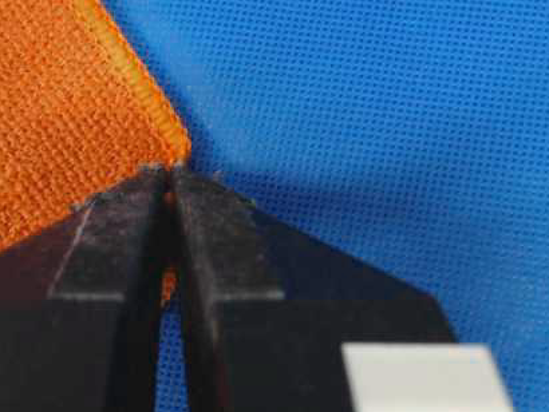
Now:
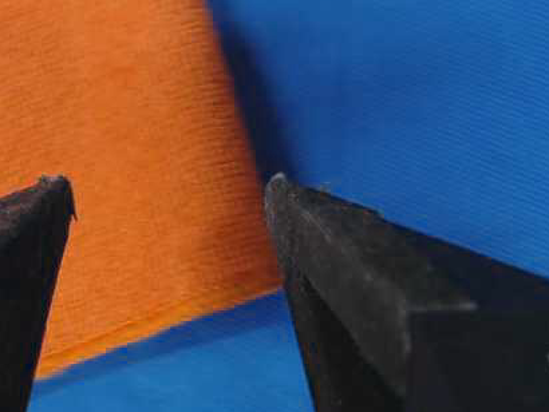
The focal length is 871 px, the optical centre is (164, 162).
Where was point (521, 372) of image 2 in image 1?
on the gripper
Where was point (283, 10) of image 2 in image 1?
out of view
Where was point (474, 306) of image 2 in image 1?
on the gripper
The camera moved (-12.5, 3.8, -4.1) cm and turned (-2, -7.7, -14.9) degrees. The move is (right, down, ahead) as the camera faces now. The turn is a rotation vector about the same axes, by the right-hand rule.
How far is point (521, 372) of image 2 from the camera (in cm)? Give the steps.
In image 1: it moves with the camera, so can't triangulate
Depth: about 7.5 cm
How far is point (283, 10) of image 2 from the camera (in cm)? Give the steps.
In image 1: out of view, so can't triangulate
Depth: about 23.0 cm
